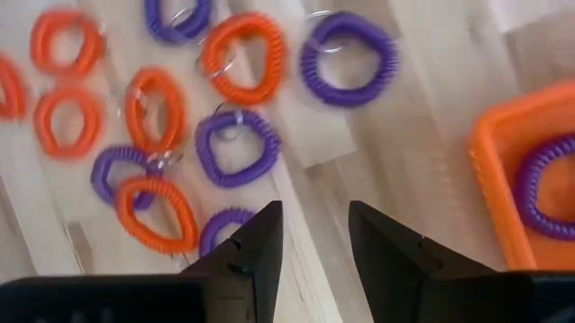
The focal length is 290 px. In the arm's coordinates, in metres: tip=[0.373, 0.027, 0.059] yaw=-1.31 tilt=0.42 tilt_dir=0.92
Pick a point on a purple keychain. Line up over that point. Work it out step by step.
Purple keychain: pixel (235, 145)
Spot straight below the gripper: (339, 189)
Error right in the image ≈ -0.066 m
Error up in the image ≈ 0.026 m
Image right, in the arm's axes = (cos(yaw), sin(yaw)) = (cos(-1.31), sin(-1.31)) = (0.258, -0.966)
Image up, in the arm's axes = (-sin(yaw), cos(yaw)) = (0.966, 0.258)
Move = error right × image right + error up × image up = -0.066 × (0.258, -0.966) + 0.026 × (0.966, 0.258) = (0.008, 0.070) m
New position = tip + move = (0.373, 0.027) + (0.008, 0.070) = (0.381, 0.097) m
Length of the move = √(0.008² + 0.070²) = 0.070 m
Lined up to begin with (within 0.02 m)? 0.070 ≥ 0.02, so no
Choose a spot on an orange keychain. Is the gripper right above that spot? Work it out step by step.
Orange keychain: pixel (241, 56)
Spot straight below the gripper: (339, 189)
Error right in the image ≈ -0.060 m
Error up in the image ≈ 0.081 m
Image right, in the arm's axes = (cos(yaw), sin(yaw)) = (cos(-1.31), sin(-1.31)) = (0.258, -0.966)
Image up, in the arm's axes = (-sin(yaw), cos(yaw)) = (0.966, 0.258)
Move = error right × image right + error up × image up = -0.060 × (0.258, -0.966) + 0.081 × (0.966, 0.258) = (0.063, 0.079) m
New position = tip + move = (0.373, 0.027) + (0.063, 0.079) = (0.436, 0.106) m
Length of the move = √(0.063² + 0.079²) = 0.101 m
Lined up (within 0.02 m)? 0.101 ≥ 0.02, so no
